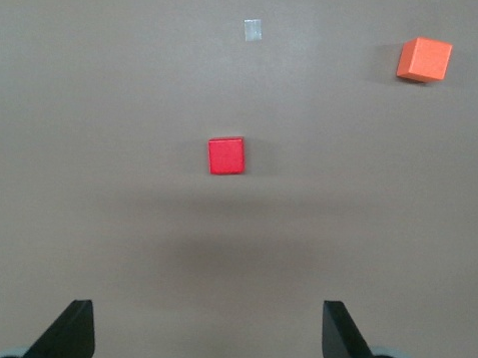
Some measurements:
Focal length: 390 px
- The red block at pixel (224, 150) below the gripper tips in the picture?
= no
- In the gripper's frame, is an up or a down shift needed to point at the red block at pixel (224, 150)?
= up
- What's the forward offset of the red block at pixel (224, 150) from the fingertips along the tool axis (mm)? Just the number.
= 387
